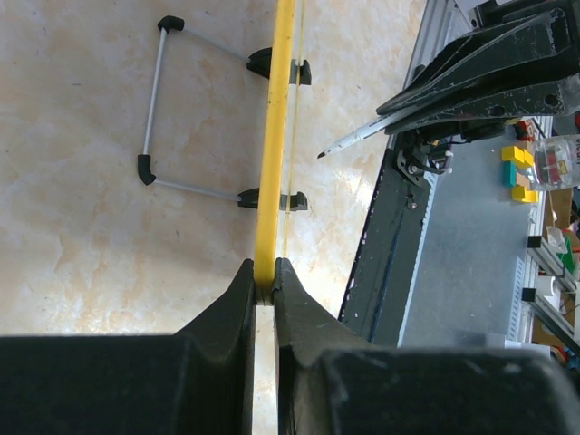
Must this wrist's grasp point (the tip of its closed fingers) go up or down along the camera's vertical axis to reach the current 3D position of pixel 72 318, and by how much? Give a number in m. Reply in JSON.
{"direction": "down", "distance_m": 0.056}

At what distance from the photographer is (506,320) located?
31.02 inches

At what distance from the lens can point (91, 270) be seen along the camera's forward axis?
11.52 inches

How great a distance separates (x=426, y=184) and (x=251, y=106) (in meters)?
0.34

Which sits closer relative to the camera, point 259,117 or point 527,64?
point 527,64

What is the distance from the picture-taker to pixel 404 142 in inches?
23.16

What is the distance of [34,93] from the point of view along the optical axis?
275mm

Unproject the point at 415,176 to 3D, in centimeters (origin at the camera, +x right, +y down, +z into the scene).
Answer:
(18.7, -6.2, 60.0)

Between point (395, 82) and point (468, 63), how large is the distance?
1.213 feet

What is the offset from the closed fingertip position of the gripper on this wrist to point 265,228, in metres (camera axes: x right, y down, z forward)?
(0.001, -0.016, -0.028)

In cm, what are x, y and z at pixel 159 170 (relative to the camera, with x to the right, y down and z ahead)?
(-11.5, -4.1, 33.6)

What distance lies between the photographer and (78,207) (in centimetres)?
28.9

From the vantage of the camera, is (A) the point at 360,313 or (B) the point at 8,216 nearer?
(B) the point at 8,216

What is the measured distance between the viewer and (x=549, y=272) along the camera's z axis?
3.134 ft

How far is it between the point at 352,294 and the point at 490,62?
1.045 feet

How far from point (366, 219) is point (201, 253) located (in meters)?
0.25

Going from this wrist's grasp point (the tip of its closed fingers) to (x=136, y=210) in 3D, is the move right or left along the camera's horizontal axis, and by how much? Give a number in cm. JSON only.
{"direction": "left", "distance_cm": 12.0}

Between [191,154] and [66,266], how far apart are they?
14.4 cm

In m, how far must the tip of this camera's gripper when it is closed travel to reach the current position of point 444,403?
0.12

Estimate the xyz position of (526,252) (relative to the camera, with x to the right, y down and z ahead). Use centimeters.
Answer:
(51.7, 7.7, 88.7)

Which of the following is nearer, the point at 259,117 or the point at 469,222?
the point at 259,117

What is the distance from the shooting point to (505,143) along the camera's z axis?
86.0 cm

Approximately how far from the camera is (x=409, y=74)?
0.63 m

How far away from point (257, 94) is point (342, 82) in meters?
0.15

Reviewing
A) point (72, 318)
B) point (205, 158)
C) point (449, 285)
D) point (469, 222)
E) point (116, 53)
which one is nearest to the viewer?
point (72, 318)

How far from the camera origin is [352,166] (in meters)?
0.52

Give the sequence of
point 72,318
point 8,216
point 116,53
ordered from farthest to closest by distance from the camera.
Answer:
point 116,53 > point 72,318 > point 8,216
